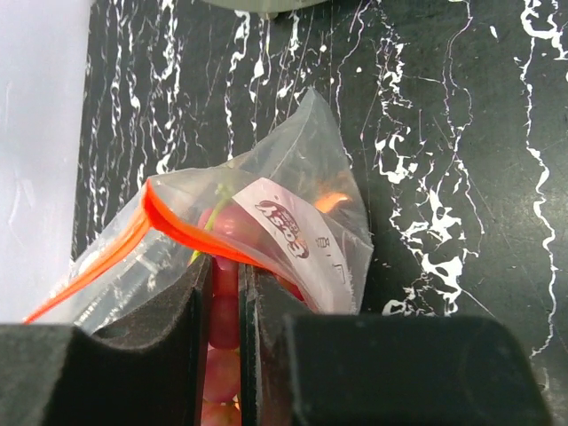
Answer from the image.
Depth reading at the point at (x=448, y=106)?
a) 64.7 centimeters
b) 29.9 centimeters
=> b)
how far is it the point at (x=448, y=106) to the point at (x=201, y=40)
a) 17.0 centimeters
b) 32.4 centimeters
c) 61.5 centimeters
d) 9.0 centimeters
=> b)
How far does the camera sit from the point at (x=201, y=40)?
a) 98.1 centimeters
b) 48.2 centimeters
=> b)
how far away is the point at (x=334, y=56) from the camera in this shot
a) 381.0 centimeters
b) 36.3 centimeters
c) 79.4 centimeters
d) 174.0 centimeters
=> b)
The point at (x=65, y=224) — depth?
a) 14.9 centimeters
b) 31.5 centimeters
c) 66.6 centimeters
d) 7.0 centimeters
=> c)
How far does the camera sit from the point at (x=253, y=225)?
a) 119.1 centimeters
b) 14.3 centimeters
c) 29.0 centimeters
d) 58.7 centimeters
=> b)
